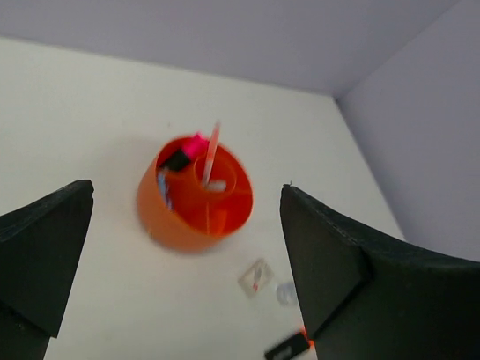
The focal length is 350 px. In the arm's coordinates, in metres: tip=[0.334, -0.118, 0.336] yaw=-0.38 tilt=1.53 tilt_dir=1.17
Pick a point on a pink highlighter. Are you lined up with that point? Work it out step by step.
Pink highlighter: at (196, 146)
Going straight down, the gripper lands at: (58, 322)
Offset right in the picture ≈ 0.114 m
Offset up in the picture ≈ 0.215 m
Picture right, in the arm's axes = (cos(yaw), sin(yaw)) = (cos(-0.38), sin(-0.38)) = (0.929, -0.371)
Picture up, in the arm's axes = (-sin(yaw), cos(yaw)) = (0.371, 0.929)
Move = offset right × picture right + offset up × picture up = 0.114 × (0.929, -0.371) + 0.215 × (0.371, 0.929) = (0.186, 0.157) m
Target = tip + move = (0.334, -0.118) + (0.186, 0.157) = (0.520, 0.039) m
Length of the move = √(0.186² + 0.157²) = 0.243 m
Lined up (within 0.02 m)? 0.243 ≥ 0.02, so no
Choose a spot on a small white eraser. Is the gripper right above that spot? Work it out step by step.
Small white eraser: at (260, 274)
Going straight down, the gripper lands at: (58, 322)
Offset right in the picture ≈ 0.268 m
Offset up in the picture ≈ 0.090 m
Picture right, in the arm's axes = (cos(yaw), sin(yaw)) = (cos(-0.38), sin(-0.38)) = (0.929, -0.371)
Picture up, in the arm's axes = (-sin(yaw), cos(yaw)) = (0.371, 0.929)
Move = offset right × picture right + offset up × picture up = 0.268 × (0.929, -0.371) + 0.090 × (0.371, 0.929) = (0.282, -0.016) m
Target = tip + move = (0.334, -0.118) + (0.282, -0.016) = (0.616, -0.134) m
Length of the move = √(0.282² + (-0.016)²) = 0.282 m
Lined up (within 0.02 m)? 0.282 ≥ 0.02, so no
